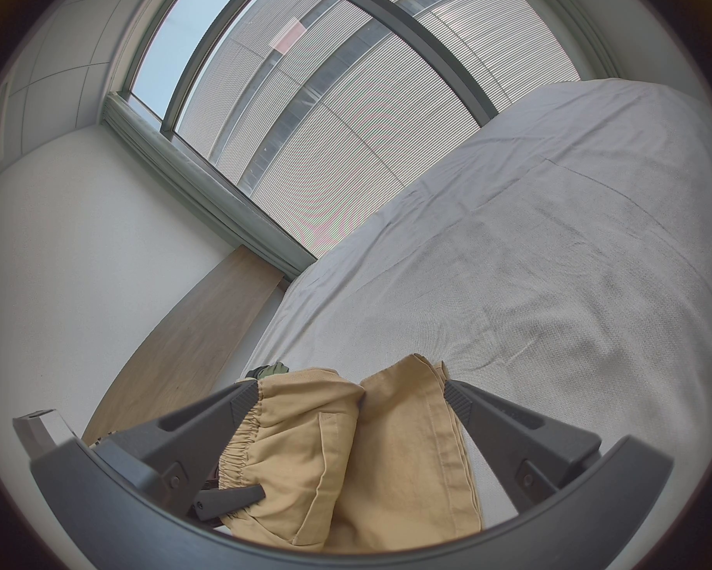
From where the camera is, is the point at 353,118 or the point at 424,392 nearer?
the point at 424,392

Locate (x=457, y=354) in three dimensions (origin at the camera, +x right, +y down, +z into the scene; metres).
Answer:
(0.120, 0.083, 0.217)

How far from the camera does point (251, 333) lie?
1064mm

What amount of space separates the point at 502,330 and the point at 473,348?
38 mm

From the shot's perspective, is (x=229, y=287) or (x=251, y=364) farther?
(x=229, y=287)

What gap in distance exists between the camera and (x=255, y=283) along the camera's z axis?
48.60 inches

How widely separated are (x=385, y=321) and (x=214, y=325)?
98.6cm

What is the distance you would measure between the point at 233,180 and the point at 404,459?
1.633 metres

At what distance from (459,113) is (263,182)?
1.248 meters

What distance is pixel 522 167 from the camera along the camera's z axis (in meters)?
0.321

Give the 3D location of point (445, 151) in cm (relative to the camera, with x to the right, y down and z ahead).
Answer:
(50.3, -73.2, 93.1)

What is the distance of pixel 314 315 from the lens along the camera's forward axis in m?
0.646

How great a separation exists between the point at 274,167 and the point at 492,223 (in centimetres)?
125.9

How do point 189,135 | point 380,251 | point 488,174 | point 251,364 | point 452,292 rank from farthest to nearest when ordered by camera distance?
1. point 189,135
2. point 251,364
3. point 380,251
4. point 488,174
5. point 452,292

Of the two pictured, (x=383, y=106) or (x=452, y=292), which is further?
(x=383, y=106)

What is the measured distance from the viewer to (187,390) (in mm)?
662

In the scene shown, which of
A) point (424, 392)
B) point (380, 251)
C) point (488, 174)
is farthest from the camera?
point (380, 251)

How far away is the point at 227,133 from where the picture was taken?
3.218 feet

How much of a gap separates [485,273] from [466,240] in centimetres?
10.0

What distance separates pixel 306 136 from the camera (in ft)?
3.187

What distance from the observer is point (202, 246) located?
1.138 m

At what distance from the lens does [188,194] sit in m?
1.064

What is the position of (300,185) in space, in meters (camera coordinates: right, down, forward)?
(-0.347, -0.619, 1.149)
